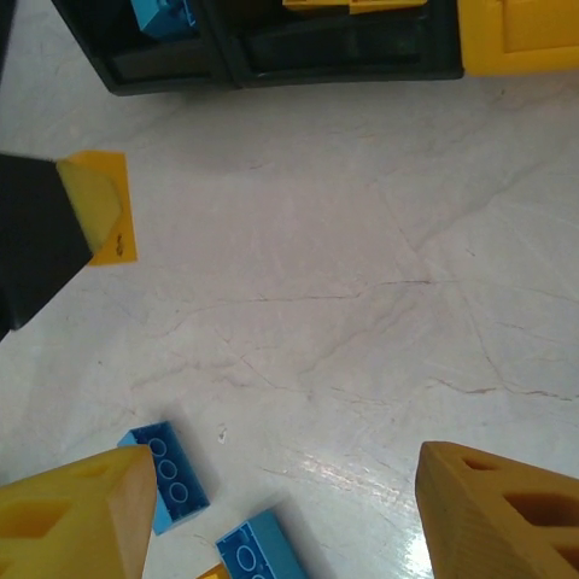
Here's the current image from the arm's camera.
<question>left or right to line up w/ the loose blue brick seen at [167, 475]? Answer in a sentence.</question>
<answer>Aligning the TCP with the loose blue brick seen at [167, 475] requires a shift to the left.</answer>
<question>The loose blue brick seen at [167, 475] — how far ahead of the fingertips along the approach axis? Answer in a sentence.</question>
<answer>The fingertips would draw even with the loose blue brick seen at [167, 475] after a forward move of 0.15 meters.</answer>
